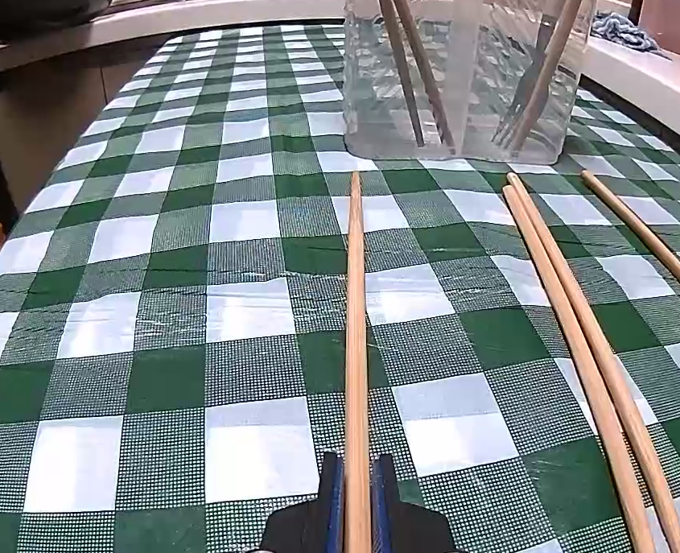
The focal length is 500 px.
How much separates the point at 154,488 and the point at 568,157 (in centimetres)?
31.6

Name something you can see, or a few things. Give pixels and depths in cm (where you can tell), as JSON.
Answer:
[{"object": "wooden chopstick", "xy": [356, 320], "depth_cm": 16.7}, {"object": "clear plastic holder", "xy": [471, 30]}, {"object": "checked tablecloth", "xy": [196, 303], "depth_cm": 18.1}]

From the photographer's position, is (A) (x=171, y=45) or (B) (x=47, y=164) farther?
(B) (x=47, y=164)

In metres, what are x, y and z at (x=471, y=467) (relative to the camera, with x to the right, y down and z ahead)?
(0.037, 0.053, 0.128)

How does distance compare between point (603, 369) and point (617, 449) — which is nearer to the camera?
point (617, 449)

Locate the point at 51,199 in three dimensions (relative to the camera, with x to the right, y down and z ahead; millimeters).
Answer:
(-169, -51, 255)

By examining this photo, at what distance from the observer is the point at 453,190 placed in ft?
0.835

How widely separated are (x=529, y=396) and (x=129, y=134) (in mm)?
314

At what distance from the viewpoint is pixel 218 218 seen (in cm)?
22.9

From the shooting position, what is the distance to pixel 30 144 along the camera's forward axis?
69.4cm

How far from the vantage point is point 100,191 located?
0.848ft

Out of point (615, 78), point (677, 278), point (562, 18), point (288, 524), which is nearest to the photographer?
point (288, 524)

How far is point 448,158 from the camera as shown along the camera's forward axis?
0.290 m

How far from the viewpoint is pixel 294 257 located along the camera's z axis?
20.4 centimetres

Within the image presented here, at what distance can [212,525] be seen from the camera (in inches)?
4.43

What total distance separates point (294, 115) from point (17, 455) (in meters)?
0.283

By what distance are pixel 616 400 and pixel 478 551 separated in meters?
0.075

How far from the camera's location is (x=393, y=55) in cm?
25.6
